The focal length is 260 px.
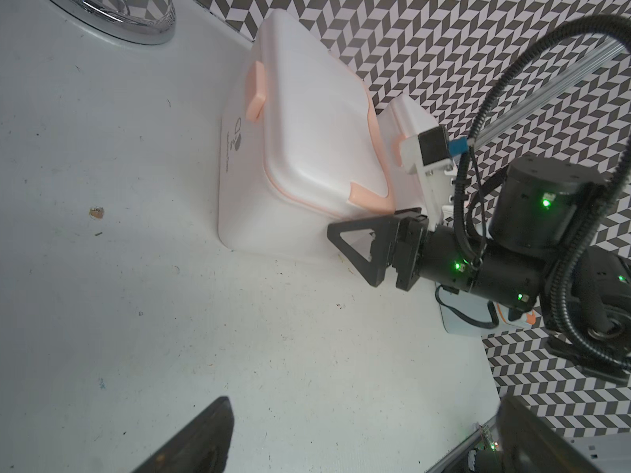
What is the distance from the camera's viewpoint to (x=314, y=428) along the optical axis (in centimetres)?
30.5

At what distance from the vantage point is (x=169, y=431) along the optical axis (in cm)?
23.3

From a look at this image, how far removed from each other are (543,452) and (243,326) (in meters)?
0.285

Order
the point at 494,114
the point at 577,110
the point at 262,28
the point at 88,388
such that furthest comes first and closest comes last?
1. the point at 494,114
2. the point at 577,110
3. the point at 262,28
4. the point at 88,388

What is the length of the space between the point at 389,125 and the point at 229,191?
0.333 meters

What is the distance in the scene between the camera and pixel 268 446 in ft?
0.883

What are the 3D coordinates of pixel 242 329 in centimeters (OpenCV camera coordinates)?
(-7.9, 9.9, 30.4)

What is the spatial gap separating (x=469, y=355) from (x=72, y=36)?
2.755 ft

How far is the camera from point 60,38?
1.061 ft

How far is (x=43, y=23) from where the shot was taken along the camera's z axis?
0.321 m

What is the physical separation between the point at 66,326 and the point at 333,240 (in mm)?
228

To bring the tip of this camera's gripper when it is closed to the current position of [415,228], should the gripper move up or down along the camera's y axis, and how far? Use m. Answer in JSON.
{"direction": "up", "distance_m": 0.062}

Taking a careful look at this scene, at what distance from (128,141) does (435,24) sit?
1.962 feet

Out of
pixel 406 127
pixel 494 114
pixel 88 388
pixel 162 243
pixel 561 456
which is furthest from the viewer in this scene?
pixel 494 114

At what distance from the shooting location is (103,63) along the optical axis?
33.9cm

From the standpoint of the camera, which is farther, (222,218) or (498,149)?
(498,149)

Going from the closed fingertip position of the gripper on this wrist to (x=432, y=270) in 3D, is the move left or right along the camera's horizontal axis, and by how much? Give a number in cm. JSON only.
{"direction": "right", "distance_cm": 10.4}

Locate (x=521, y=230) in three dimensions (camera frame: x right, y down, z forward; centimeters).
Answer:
(16.0, -0.5, 18.8)

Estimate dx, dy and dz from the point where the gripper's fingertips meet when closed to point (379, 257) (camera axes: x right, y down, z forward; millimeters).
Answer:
(49, -37, 150)

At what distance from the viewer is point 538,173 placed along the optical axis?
17.4 centimetres

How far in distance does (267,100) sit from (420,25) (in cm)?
47.9

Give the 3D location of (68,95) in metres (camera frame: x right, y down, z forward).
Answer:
(-0.239, -0.128, 0.302)

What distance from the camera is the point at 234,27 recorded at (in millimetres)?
525

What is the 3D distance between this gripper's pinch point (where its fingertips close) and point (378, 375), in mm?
353

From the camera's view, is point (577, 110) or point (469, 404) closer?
point (469, 404)

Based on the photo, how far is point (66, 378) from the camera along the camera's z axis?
0.215m

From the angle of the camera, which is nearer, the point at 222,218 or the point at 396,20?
the point at 222,218
